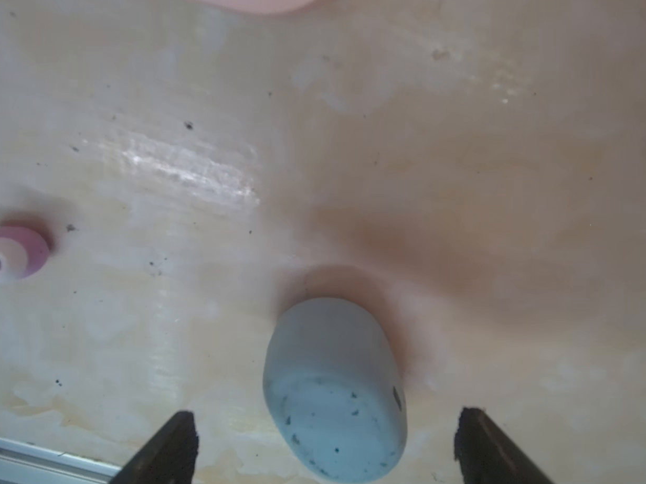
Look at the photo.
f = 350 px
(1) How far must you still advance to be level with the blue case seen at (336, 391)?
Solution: 0.7 cm
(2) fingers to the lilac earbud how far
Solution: 10.0 cm
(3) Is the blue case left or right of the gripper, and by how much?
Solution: 0.3 cm to the right
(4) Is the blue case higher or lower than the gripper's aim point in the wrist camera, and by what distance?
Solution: 0.7 cm up
